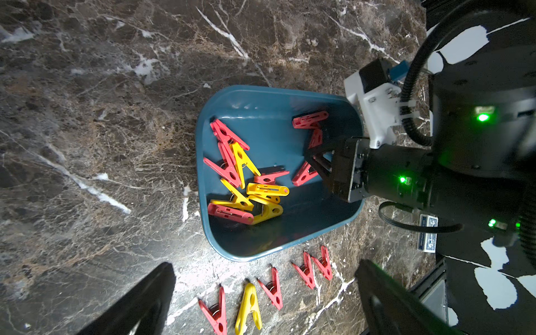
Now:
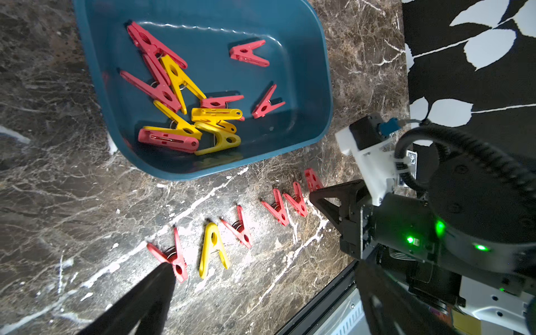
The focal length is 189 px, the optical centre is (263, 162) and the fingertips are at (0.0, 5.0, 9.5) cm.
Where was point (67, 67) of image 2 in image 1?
[165, 153]
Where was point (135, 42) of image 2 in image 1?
[215, 133]
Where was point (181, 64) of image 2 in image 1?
[245, 148]
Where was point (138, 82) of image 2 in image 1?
[213, 165]
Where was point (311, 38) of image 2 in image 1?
[348, 116]
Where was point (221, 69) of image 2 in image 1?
[273, 148]
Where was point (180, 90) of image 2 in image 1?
[242, 169]
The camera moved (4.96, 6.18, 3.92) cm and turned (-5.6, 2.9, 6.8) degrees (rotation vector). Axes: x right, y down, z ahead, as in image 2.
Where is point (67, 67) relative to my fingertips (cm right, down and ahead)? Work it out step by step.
Match in image 1: (165, 153)
Lens distortion: small
With the camera's turn undone = (165, 153) rotated by (5.6, -2.9, -6.8) degrees = (150, 147)
Disparity in x = 150 - 67 = 83 px
Pixels from centre = 150 - 263 = -113 px
Depth = (focal length * move right - pixels from centre * move ahead) / disparity = (189 * 4.96 - (-113) * 3.92) / 83 = (937.44 - (-442.96)) / 83 = 1380.4 / 83 = 16.6 cm
Right of the camera ≈ -17.3 cm
Down from the camera ≈ -7.9 cm
Offset = (right, down, depth) - fingertips = (-17.3, -7.9, 16.6) - (0.0, 5.0, 9.5) = (-17.3, -12.9, 7.1) cm
Would closing now pinch that exact spot? no
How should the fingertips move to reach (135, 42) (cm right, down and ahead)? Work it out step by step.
Match in image 1: (215, 133)
Lens distortion: small
With the camera's turn undone = (215, 133) rotated by (5.6, -2.9, -6.8) degrees = (199, 120)
Disparity in y = 120 - 42 = 78 px
Pixels from centre = 120 - 162 = -42 px
Depth = (focal length * move down - pixels from centre * move ahead) / disparity = (189 * 6.18 - (-42) * 3.92) / 78 = (1168.02 - (-164.64)) / 78 = 1332.66 / 78 = 17.1 cm
Right of the camera ≈ -11.6 cm
Down from the camera ≈ -10.2 cm
Offset = (right, down, depth) - fingertips = (-11.6, -10.2, 17.1) - (0.0, 5.0, 9.5) = (-11.6, -15.2, 7.6) cm
Would closing now pinch that exact spot? no
